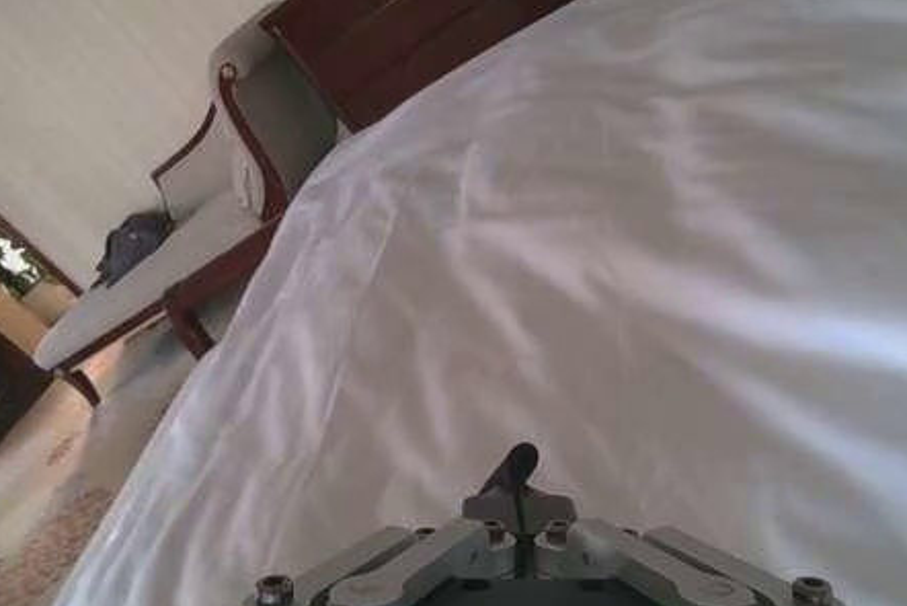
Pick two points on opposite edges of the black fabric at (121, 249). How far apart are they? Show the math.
Actual size ≈ 42.7 cm
Edge pixels: (98, 270), (163, 214)
Apparent size = √((163 − 98)² + (270 − 214)²) = 86 px
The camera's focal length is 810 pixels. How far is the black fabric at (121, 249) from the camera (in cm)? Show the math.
Distance from the camera = focal length × actual size ÷ apparent size = 810 × 42.7 ÷ 86 = 402.2 cm
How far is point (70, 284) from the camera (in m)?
4.383
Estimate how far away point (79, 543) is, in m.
2.735
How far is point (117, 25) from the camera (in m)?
3.502
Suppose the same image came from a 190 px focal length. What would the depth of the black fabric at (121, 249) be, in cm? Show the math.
Distance from the camera = focal length × actual size ÷ apparent size = 190 × 42.7 ÷ 86 = 94.3 cm
